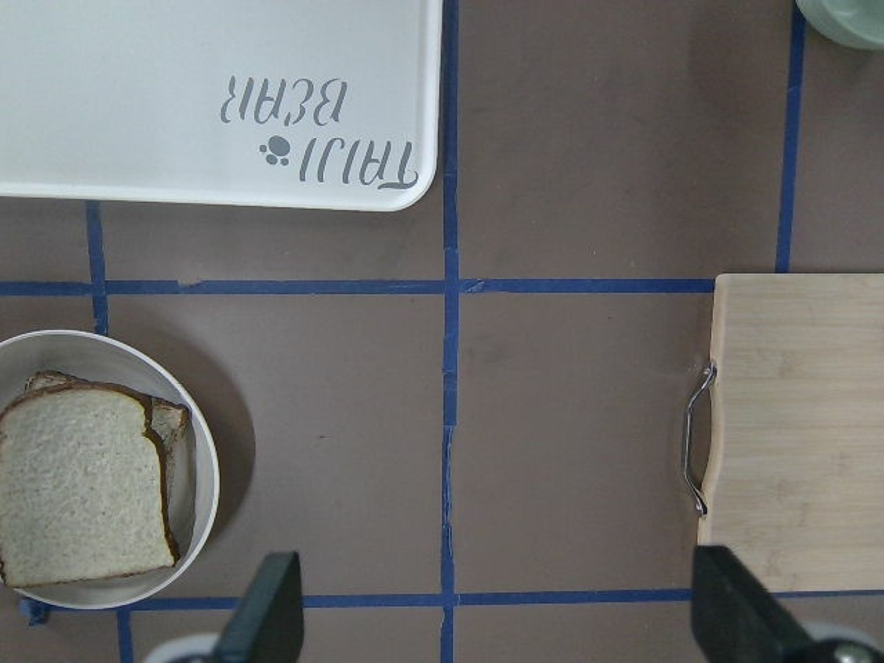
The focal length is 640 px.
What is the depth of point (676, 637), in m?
0.497
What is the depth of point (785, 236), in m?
0.453
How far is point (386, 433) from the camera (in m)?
0.465
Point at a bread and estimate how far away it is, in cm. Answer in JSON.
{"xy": [84, 507], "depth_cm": 41.6}
